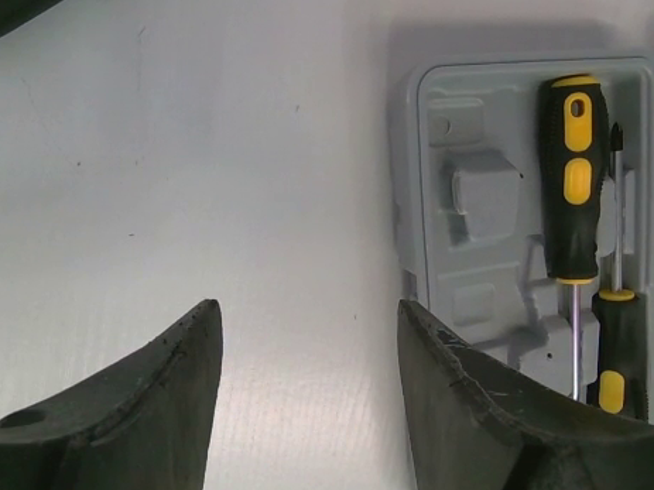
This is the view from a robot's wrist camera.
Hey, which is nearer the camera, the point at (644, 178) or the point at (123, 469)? The point at (123, 469).
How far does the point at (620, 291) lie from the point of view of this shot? Approximately 0.241 metres.
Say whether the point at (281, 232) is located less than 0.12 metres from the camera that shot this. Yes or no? No.
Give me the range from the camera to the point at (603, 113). Approximately 0.219 metres.
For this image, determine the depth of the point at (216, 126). Approximately 0.195 metres.
